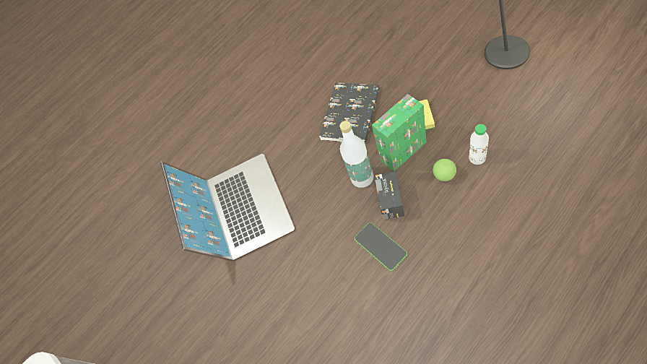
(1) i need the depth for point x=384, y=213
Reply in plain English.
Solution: The z-distance from the camera to point x=384, y=213 is 1.39 m.
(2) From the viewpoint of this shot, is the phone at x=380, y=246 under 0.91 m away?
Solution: No
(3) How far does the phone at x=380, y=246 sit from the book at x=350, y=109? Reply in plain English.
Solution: The distance of the book at x=350, y=109 from the phone at x=380, y=246 is about 0.52 m.
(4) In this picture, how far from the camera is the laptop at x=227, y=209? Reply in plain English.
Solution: The estimated depth of the laptop at x=227, y=209 from the camera is 1.57 m.
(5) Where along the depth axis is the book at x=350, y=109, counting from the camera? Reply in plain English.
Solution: The book at x=350, y=109 sits 1.64 m from the camera.
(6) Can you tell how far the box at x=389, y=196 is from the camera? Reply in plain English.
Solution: The box at x=389, y=196 sits 1.38 m from the camera.
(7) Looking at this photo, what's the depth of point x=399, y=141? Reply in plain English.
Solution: The estimated depth of point x=399, y=141 from the camera is 1.40 m.
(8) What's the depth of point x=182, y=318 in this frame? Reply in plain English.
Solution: Point x=182, y=318 is at a depth of 1.43 m.
